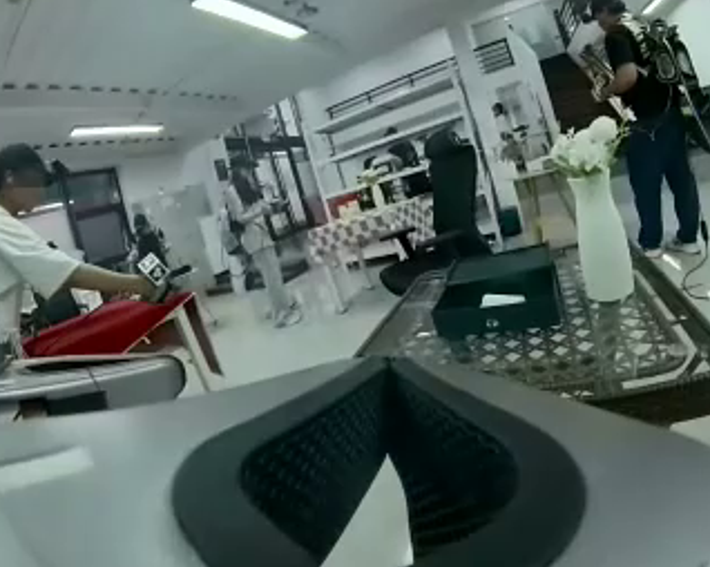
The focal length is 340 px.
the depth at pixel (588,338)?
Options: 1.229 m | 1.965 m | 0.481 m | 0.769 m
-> 0.481 m
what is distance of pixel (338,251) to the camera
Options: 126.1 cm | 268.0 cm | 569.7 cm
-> 268.0 cm
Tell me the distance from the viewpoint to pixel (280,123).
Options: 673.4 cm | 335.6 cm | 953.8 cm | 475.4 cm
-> 475.4 cm
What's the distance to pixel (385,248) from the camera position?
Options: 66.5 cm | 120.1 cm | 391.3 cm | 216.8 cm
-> 391.3 cm
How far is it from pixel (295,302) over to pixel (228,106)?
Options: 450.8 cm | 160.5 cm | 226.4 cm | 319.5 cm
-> 319.5 cm
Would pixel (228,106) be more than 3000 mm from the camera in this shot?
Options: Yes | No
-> Yes
